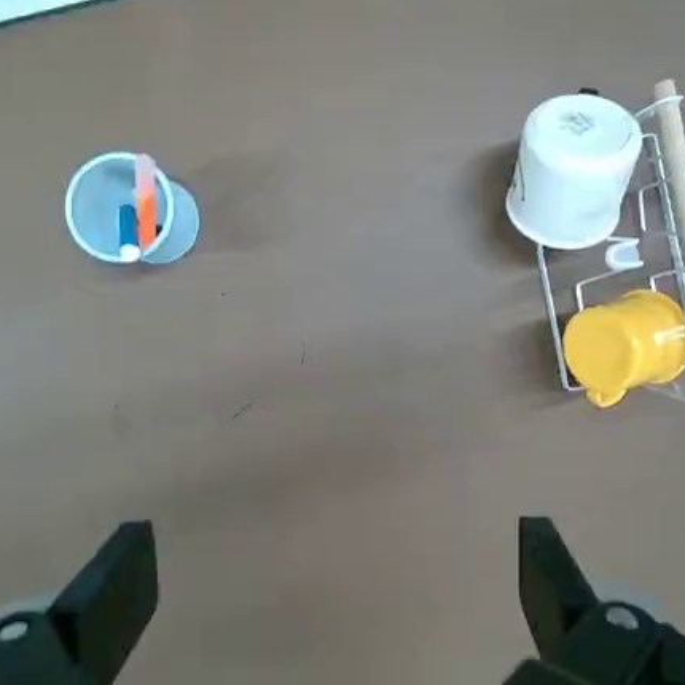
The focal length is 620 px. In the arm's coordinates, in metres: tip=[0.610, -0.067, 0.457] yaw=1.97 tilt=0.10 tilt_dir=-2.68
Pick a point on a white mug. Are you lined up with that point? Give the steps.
White mug: at (582, 142)
Going straight down, the gripper lands at: (372, 354)
Gap right in the image ~ 0.156 m
Gap up in the image ~ 0.166 m
Image right, in the arm's axes = (cos(yaw), sin(yaw)) = (cos(1.97), sin(1.97)) = (-0.389, 0.921)
Image up, in the arm's axes = (-sin(yaw), cos(yaw)) = (-0.921, -0.389)
Move = gap right * image right + gap up * image up = 0.156 * (-0.389, 0.921) + 0.166 * (-0.921, -0.389) = (-0.214, 0.079) m
Goal = tip + move = (0.610, -0.067) + (-0.214, 0.079) = (0.396, 0.012) m
Distance to move = sqrt((-0.214)**2 + 0.079**2) = 0.228 m
Lined up (within 0.02 m)? 0.228 >= 0.02, so no
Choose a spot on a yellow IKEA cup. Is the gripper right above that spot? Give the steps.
Yellow IKEA cup: at (626, 343)
Going straight down, the gripper lands at: (372, 354)
Gap right in the image ~ 0.186 m
Gap up in the image ~ 0.020 m
Image right, in the arm's axes = (cos(yaw), sin(yaw)) = (cos(1.97), sin(1.97)) = (-0.389, 0.921)
Image up, in the arm's axes = (-sin(yaw), cos(yaw)) = (-0.921, -0.389)
Move = gap right * image right + gap up * image up = 0.186 * (-0.389, 0.921) + 0.020 * (-0.921, -0.389) = (-0.091, 0.164) m
Goal = tip + move = (0.610, -0.067) + (-0.091, 0.164) = (0.519, 0.097) m
Distance to move = sqrt((-0.091)**2 + 0.164**2) = 0.188 m
Lined up (within 0.02 m)? 0.188 >= 0.02, so no
